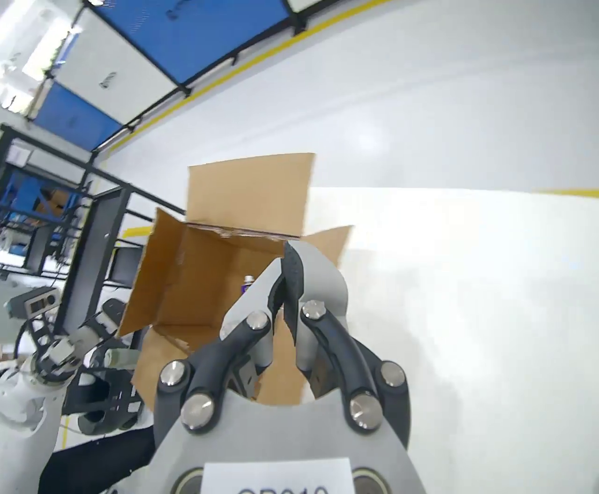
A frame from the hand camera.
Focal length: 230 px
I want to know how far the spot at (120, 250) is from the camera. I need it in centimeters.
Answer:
162.9
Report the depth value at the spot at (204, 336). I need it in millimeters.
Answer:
472
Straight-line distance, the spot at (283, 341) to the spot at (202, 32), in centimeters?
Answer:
279.3
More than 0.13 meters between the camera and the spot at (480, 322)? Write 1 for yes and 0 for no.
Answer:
1
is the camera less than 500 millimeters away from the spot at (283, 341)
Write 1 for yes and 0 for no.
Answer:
1
